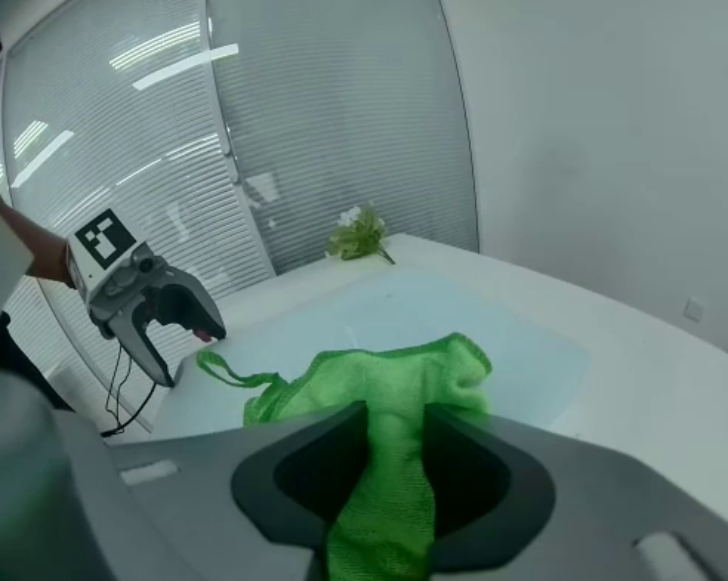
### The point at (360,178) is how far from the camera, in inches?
It's about 33.8 inches away.

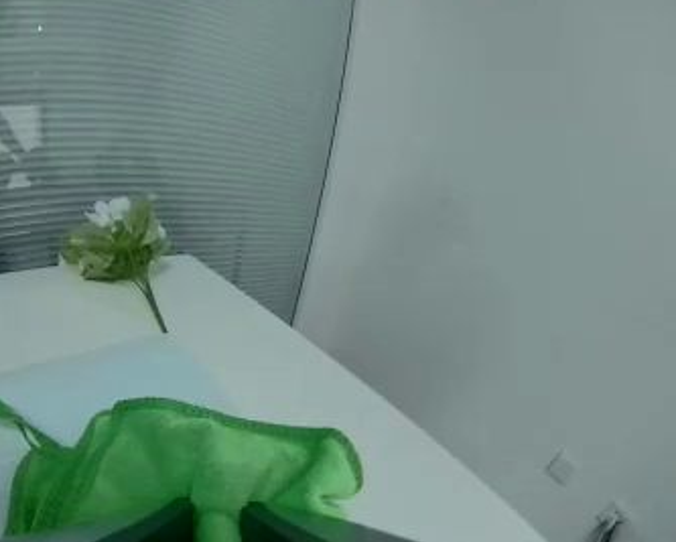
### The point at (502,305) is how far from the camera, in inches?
It's about 38.5 inches away.

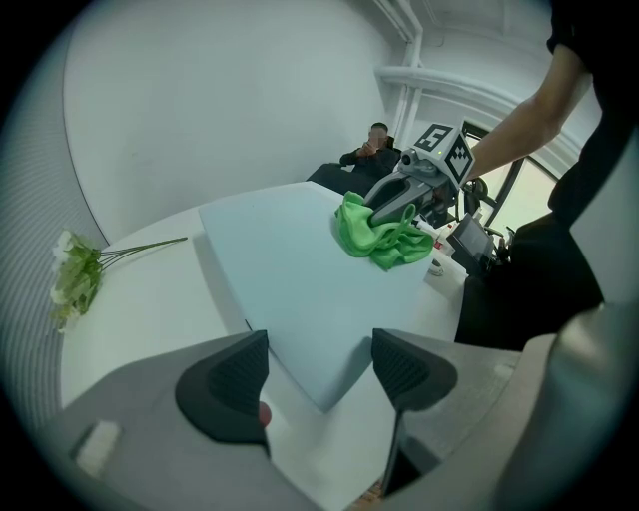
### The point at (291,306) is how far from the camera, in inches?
It's about 4.2 inches away.

